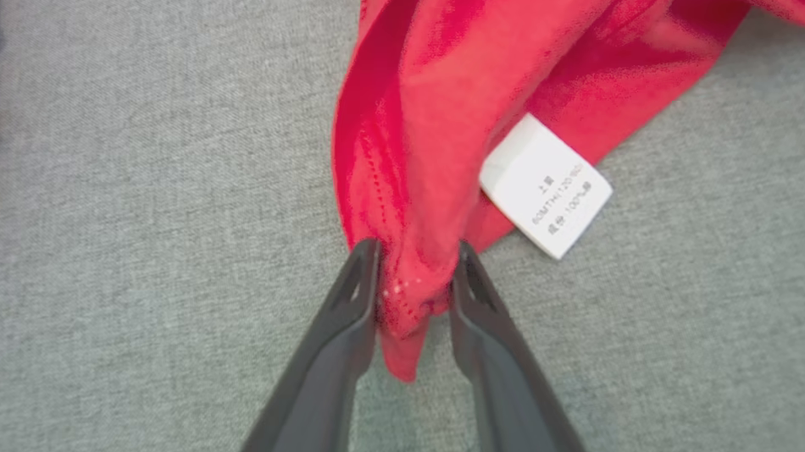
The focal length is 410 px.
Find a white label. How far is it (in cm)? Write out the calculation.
Pixel: (545, 184)
Edges: (512, 222), (573, 150)
Apparent size = √((573 - 512)² + (222 - 150)²) = 94 px
True size ≈ 2.6 cm
Distance = focal length × true size / apparent size = 410 × 2.6 / 94 = 11.3 cm
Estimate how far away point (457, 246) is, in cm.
9.5
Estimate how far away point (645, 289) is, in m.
0.107
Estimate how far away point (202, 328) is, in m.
0.116
